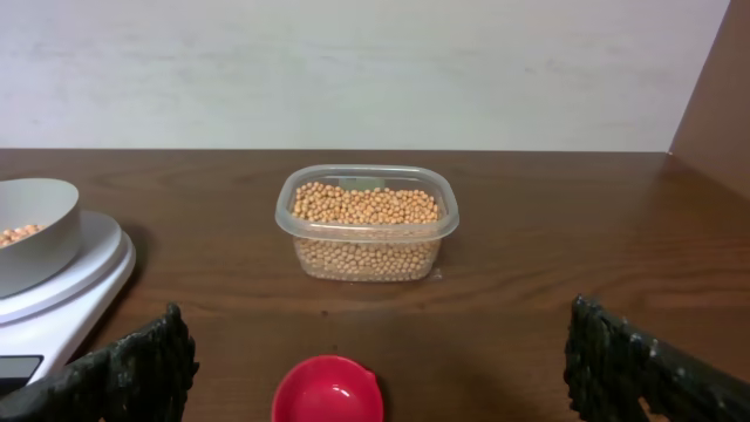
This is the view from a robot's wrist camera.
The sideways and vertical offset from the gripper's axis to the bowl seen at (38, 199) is 291 millimetres left and 57 millimetres down.
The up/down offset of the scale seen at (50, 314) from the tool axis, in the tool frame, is 117 millimetres down.
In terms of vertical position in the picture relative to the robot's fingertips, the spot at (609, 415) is further down.
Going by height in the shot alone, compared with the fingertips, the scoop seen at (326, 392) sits lower.
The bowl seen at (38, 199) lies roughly 373 millimetres from the fingertips.
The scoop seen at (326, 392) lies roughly 166 millimetres from the fingertips.
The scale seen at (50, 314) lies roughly 305 millimetres from the fingertips.
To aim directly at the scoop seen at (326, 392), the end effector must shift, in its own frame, down.
